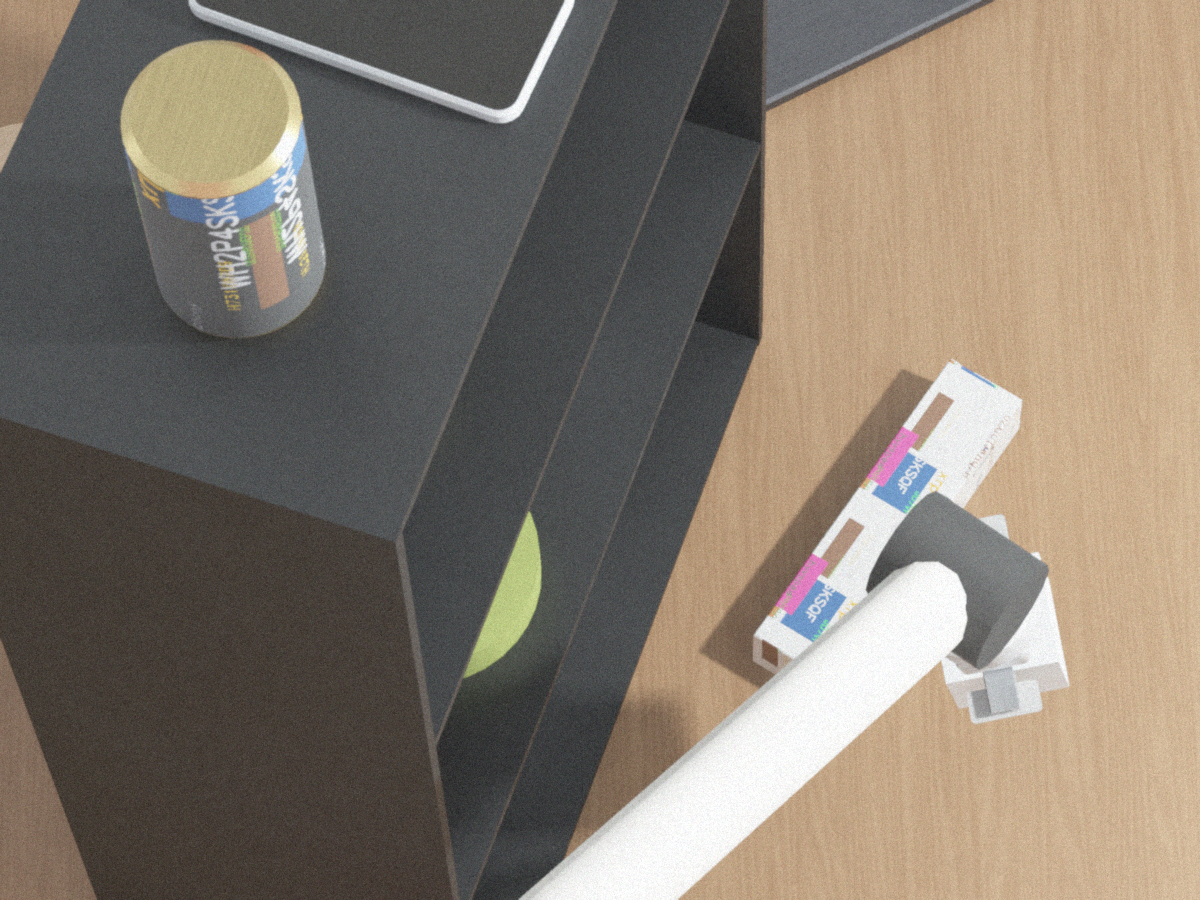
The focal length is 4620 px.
Depth estimate for the spot at (965, 11), please. Report lengths in feet. Digits only.
Answer: 8.5
The box at (907, 470) and the can at (225, 187): which is further from the camera?
Answer: box
i need the depth for the spot at (691, 193)
Report lengths in feet. Digits only.
Answer: 7.6
How far is the spot at (41, 58) from where the picture was taken? Report lengths in feet. Digits only.
Answer: 8.6
From this vantage point, how far off is the spot at (646, 751)? Report lengths in feet. Digits only.
Answer: 8.0
What depth would a depth sensor at the camera report for the spot at (840, 590)? Report lengths in feet. Digits only.
Answer: 7.9
What's the camera depth reading for the spot at (729, 745)? Report lengths in feet. Digits only.
Answer: 6.1
Find the distance between the spot at (573, 228) and the camera. Report lengths in feet. Digits only.
Answer: 6.7
